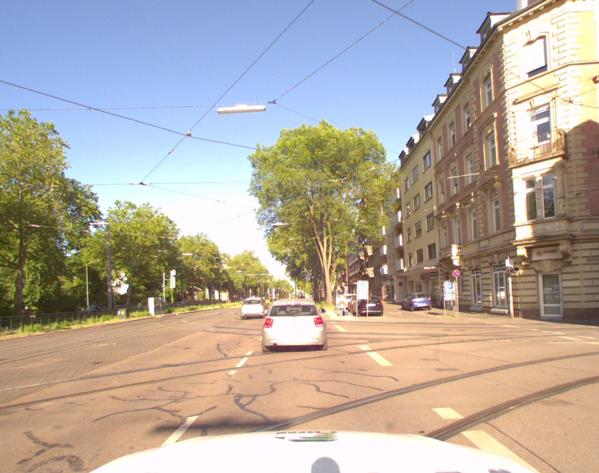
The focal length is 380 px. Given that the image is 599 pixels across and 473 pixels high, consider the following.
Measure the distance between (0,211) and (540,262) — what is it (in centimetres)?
4068

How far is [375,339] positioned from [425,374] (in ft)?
17.9

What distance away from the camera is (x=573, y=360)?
7513 mm

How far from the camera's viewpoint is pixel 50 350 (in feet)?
38.6

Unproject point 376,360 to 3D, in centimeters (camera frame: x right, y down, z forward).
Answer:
(172, 274, 821)

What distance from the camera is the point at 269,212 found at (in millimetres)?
37173

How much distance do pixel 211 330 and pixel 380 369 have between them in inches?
457

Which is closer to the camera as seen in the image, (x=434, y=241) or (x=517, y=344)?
(x=517, y=344)

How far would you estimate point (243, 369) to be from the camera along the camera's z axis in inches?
293

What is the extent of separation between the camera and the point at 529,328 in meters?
13.9

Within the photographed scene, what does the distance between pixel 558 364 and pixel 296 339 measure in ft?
18.1

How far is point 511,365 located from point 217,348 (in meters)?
7.61

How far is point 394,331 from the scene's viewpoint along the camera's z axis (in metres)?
14.3

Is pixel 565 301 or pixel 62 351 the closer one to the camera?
pixel 62 351

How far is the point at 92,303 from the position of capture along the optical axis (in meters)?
69.4

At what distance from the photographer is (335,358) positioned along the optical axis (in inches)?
336

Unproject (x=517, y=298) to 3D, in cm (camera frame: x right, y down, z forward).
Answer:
(1165, 331, 2001)

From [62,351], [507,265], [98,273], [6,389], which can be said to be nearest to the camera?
[6,389]

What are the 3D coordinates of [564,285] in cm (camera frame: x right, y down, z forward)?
(1294, 237, 1830)

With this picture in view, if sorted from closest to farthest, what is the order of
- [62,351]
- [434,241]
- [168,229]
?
1. [62,351]
2. [434,241]
3. [168,229]

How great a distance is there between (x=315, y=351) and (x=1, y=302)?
28772 mm

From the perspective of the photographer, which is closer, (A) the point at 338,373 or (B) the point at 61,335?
(A) the point at 338,373

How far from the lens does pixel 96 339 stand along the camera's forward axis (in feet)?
48.7
